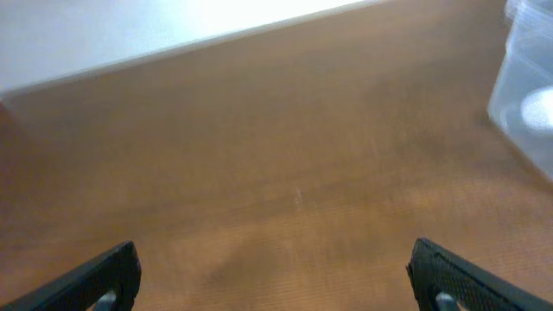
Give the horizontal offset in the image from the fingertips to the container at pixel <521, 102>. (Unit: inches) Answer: Right: 7.4 inches
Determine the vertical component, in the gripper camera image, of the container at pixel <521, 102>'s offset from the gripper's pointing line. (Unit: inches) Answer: Up: 0.6 inches
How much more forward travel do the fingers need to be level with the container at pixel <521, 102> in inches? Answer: 5.5 inches
